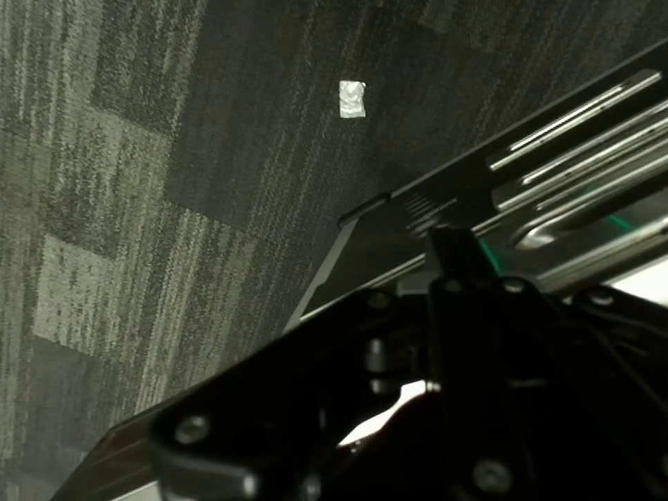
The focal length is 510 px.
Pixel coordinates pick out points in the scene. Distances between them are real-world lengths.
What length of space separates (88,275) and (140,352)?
0.623ft

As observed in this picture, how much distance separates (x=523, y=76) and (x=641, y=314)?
2.387ft

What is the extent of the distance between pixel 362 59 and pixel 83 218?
2.071ft

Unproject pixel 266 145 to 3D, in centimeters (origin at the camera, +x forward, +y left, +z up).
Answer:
(89.2, 11.5, 18.0)

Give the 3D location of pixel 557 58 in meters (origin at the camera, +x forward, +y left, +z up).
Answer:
(0.723, -0.327, 0.282)

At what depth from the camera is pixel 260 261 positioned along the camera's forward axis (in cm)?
97.4

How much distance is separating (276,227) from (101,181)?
34.9 centimetres

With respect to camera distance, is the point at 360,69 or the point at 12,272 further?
the point at 12,272

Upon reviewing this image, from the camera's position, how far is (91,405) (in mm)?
1218

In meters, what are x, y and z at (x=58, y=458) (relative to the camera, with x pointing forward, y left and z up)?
(1.312, 0.666, -0.509)

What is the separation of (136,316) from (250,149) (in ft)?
1.476

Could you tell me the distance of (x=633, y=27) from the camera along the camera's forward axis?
683mm

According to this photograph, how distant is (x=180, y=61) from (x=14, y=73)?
32.6 cm

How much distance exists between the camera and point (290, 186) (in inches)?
35.62

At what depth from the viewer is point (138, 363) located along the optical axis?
1.139 meters

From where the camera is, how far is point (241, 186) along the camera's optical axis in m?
0.930

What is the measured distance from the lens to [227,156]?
0.917 m

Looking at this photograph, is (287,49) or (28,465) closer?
(287,49)

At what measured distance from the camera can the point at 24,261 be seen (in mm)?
1122

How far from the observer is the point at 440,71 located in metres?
0.773

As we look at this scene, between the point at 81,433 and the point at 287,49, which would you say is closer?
the point at 287,49
